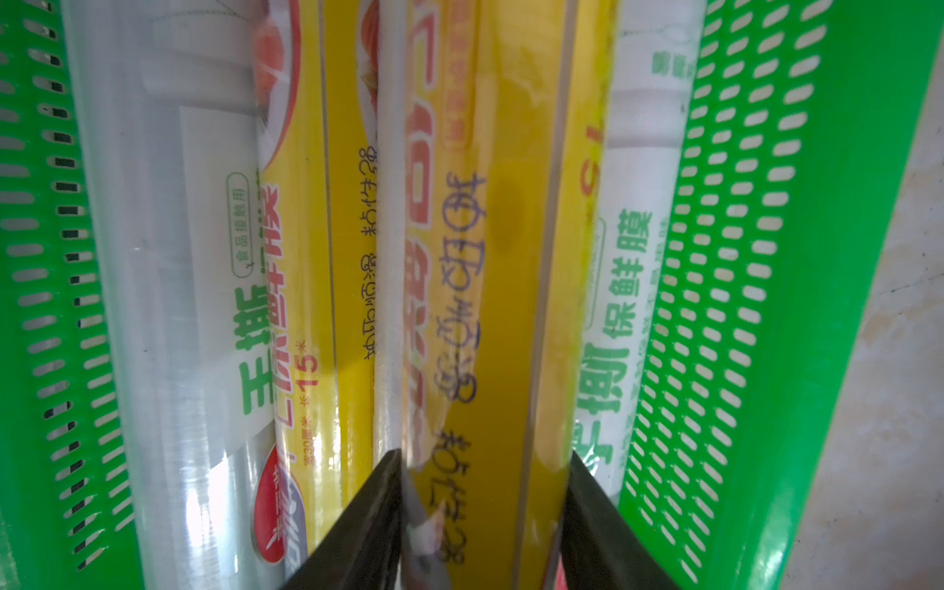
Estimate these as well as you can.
**How far off are the gripper fingertips from the yellow roll seen at [490, 255] in millimeters?**
67 millimetres

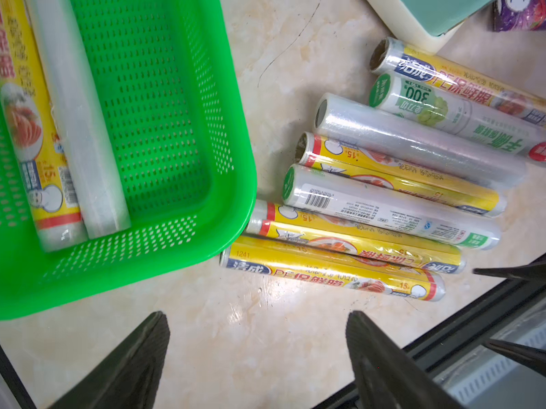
**How far off are the gripper fingertips from the basket seen at [243, 169] in millimeters?**
128 millimetres

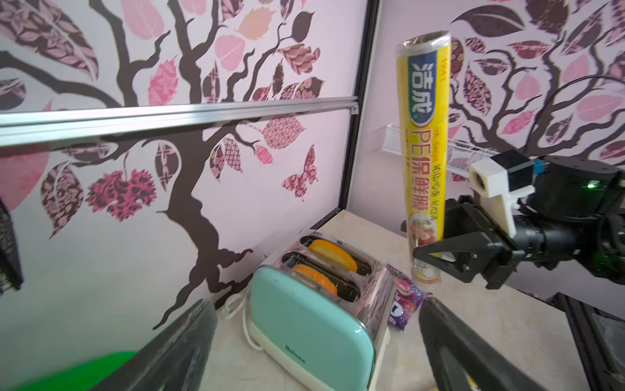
**How far off are the gripper fingertips from the mint toaster seen at [311, 325] in millimeters?**
295 millimetres

